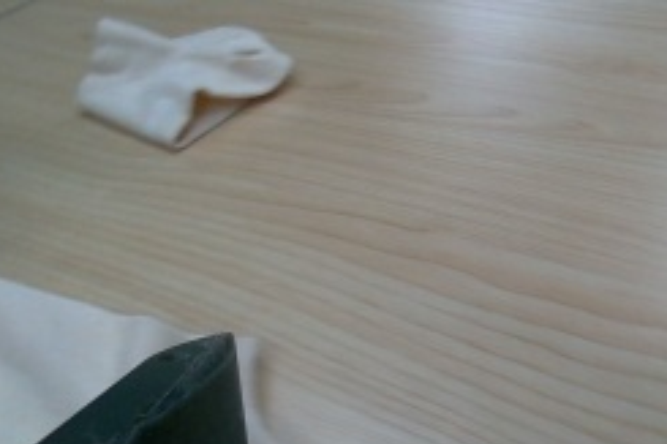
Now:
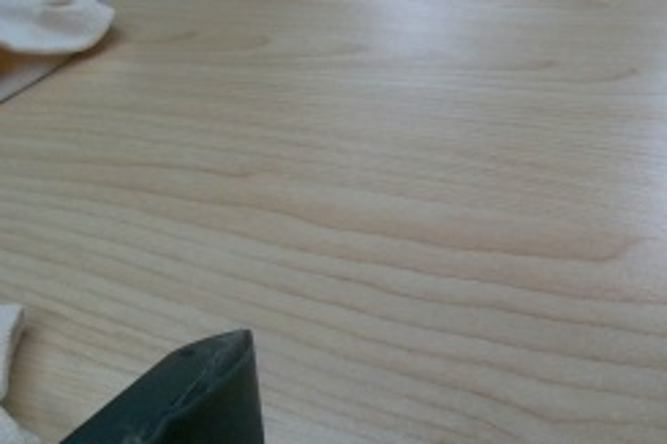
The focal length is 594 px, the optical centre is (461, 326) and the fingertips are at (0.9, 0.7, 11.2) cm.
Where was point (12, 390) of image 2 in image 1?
[261, 414]
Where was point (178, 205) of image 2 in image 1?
[367, 254]
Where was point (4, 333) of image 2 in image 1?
[248, 363]
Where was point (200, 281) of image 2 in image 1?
[397, 329]
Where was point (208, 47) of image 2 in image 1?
[371, 98]
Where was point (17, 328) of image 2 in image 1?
[256, 358]
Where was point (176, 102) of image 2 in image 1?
[351, 152]
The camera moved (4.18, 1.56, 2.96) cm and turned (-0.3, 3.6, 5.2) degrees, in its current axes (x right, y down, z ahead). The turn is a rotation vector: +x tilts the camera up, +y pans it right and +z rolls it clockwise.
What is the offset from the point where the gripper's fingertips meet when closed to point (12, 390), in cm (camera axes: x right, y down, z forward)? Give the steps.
Same point in image 1: (261, 414)
Lens distortion: small
With the camera's turn undone = (261, 414) rotated by (0.3, -3.6, -5.2) degrees = (228, 433)
Shift in x = 228 - 12 = 216 px
Pixels from centre = 228 - 461 = -233 px
Depth = (focal length * move right - pixels from centre * move ahead) / shift = (594 * 4.18 - (-233) * 2.96) / 216 = (2482.92 - (-689.68)) / 216 = 3172.6 / 216 = 14.7 cm
Right of the camera ~ -11.3 cm
Down from the camera ~ 1.6 cm
Offset = (right, down, depth) - fingertips = (-11.3, 1.6, 14.7) - (0.9, 0.7, 11.2) = (-12.2, 0.9, 3.5) cm
Between the fingers? no
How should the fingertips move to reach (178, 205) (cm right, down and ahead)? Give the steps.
Same point in image 1: (367, 254)
Lens distortion: small
With the camera's turn undone = (367, 254) rotated by (0.3, -3.6, -5.2) degrees = (322, 261)
Shift in x = 322 - 178 = 144 px
Pixels from centre = 322 - 461 = -139 px
Depth = (focal length * move right - pixels from centre * move ahead) / shift = (594 * 4.18 - (-139) * 2.96) / 144 = (2482.92 - (-411.44)) / 144 = 2894.36 / 144 = 20.1 cm
Right of the camera = (x - centre x) * depth / focal length = (178 - 461) * 20.1 / 594 = -9.6 cm
Down from the camera = (y - centre y) * depth / focal length = (205 - 326) * 20.1 / 594 = -4.1 cm
Offset = (right, down, depth) - fingertips = (-9.6, -4.1, 20.1) - (0.9, 0.7, 11.2) = (-10.5, -4.8, 8.9) cm
Between the fingers? no
